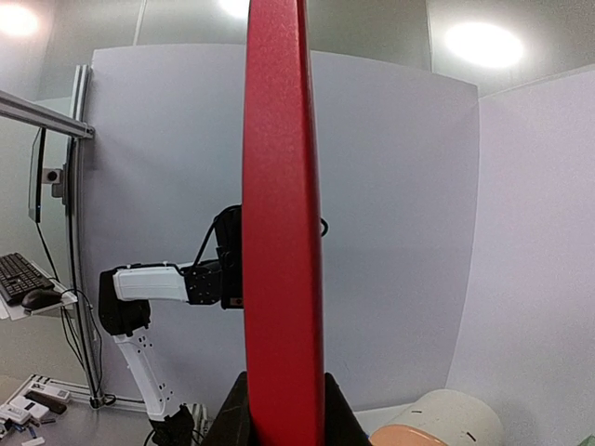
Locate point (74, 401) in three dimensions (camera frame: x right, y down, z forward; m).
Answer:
(-0.617, 0.509, 0.669)

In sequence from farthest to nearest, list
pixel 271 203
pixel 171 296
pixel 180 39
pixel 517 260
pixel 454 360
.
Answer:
pixel 180 39 → pixel 454 360 → pixel 517 260 → pixel 171 296 → pixel 271 203

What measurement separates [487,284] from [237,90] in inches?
31.94

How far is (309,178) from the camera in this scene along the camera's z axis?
0.071 m

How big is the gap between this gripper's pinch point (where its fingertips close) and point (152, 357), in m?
0.568

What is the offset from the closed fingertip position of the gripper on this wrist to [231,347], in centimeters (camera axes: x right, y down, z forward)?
(-14.7, 25.7, 66.0)

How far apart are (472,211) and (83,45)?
1.578 metres

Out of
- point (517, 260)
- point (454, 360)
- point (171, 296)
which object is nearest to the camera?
point (171, 296)

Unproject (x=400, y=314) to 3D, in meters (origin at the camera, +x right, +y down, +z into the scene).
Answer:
(0.297, 0.247, 0.811)

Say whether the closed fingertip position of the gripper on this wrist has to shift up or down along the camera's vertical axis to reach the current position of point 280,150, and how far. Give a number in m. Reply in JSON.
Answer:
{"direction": "up", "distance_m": 0.069}

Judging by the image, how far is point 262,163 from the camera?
75 millimetres

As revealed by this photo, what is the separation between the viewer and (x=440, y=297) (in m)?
0.828

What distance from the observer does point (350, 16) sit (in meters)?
1.075

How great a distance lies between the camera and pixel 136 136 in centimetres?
66.1

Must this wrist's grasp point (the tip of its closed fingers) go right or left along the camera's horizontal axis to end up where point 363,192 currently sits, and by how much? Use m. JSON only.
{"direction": "right", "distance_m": 0.177}

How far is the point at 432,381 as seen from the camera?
2.835 feet

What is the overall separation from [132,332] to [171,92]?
0.523 meters

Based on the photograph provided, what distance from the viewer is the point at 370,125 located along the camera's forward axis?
0.741 meters

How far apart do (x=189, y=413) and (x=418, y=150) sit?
82.7cm

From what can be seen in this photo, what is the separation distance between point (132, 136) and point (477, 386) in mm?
1119

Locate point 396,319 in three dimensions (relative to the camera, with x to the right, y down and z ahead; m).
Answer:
(0.287, 0.260, 0.812)

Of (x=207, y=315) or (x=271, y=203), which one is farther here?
(x=207, y=315)

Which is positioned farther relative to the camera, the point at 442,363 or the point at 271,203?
the point at 442,363

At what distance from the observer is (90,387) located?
0.673m

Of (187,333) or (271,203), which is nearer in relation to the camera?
(271,203)

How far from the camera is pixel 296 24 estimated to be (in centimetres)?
7.9

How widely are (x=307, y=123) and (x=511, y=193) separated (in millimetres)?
817
